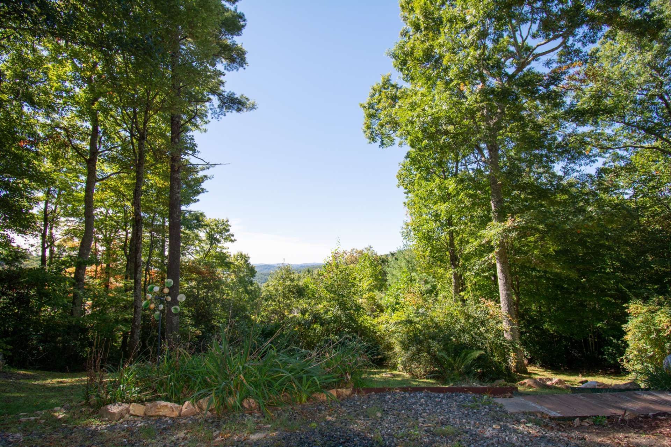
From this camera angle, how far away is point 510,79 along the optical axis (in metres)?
8.40

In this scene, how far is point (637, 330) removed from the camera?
25.6ft

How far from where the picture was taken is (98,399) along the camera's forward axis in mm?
3844

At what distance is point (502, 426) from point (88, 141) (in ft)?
51.7

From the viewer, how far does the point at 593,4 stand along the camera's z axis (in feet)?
26.7

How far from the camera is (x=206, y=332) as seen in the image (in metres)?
11.5

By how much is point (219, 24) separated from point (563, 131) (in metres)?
10.6

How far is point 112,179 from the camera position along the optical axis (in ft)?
46.1

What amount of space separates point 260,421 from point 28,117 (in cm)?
1314

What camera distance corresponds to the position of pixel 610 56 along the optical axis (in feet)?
34.9

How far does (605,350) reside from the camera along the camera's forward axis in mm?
11148

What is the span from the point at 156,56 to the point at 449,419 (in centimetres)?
863

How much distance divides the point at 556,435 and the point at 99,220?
714 inches

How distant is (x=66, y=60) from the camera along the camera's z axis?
9781mm

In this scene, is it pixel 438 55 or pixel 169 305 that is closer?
pixel 169 305

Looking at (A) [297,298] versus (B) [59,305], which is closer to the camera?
(B) [59,305]

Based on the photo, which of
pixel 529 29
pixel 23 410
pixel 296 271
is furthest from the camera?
pixel 296 271

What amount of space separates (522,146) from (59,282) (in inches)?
553

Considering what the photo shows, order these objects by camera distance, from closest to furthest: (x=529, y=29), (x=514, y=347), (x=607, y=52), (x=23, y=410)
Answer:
(x=23, y=410) < (x=514, y=347) < (x=529, y=29) < (x=607, y=52)

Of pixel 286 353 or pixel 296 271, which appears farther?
pixel 296 271

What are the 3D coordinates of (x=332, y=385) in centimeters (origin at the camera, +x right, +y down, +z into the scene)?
(-5, 226, 437)

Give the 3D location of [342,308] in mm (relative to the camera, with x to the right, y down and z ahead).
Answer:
(215, 2564, 9391)

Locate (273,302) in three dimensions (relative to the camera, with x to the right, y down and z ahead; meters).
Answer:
(-2.77, 3.53, 14.04)
